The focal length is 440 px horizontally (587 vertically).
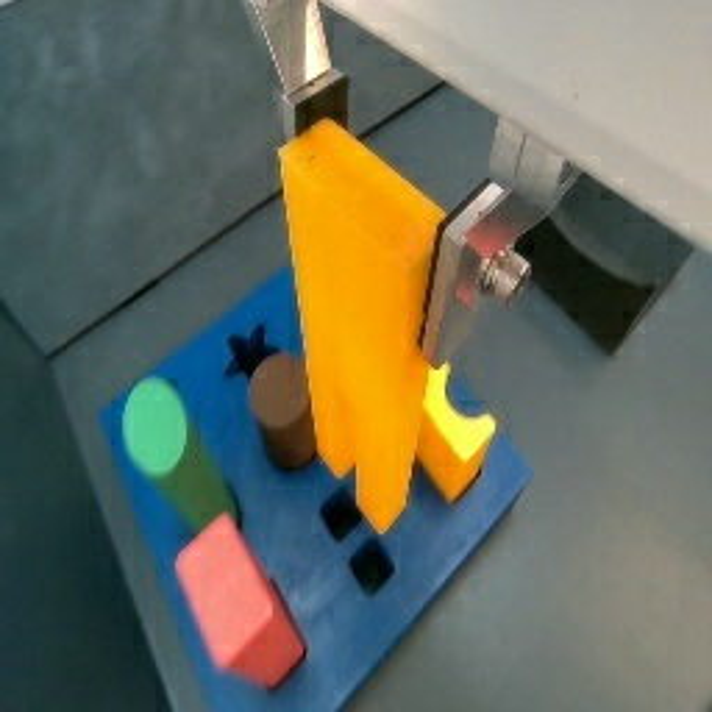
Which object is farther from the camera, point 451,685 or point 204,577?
point 451,685

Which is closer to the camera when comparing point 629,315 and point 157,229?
point 629,315

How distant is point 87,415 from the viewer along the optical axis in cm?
38.9

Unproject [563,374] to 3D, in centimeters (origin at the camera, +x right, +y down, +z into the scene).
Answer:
(19.2, 1.0, 38.7)

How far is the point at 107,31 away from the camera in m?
0.405

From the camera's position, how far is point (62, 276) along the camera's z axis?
1.349 ft

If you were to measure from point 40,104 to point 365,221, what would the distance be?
41.5 cm

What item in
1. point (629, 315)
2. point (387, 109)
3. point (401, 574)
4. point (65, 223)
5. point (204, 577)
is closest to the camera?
point (204, 577)

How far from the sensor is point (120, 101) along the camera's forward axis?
1.363ft

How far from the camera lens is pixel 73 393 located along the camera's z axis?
398 millimetres

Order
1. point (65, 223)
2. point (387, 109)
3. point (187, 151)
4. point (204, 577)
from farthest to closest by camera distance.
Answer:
point (387, 109) → point (187, 151) → point (65, 223) → point (204, 577)

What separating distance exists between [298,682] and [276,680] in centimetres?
1.6

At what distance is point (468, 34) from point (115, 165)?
43.9cm

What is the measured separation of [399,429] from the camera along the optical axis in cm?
16.8

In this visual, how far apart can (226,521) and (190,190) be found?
339 millimetres

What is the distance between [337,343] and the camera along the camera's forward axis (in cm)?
16.1

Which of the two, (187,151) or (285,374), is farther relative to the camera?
(187,151)

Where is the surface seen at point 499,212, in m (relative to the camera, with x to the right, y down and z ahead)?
(0.037, -0.026, 0.105)

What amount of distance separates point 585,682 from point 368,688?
14.5 cm

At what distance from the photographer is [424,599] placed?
268 millimetres

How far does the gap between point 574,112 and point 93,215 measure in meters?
0.456

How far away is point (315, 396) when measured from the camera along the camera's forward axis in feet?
0.677

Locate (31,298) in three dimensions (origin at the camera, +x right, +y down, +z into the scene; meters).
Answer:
(-0.295, -0.042, 0.403)
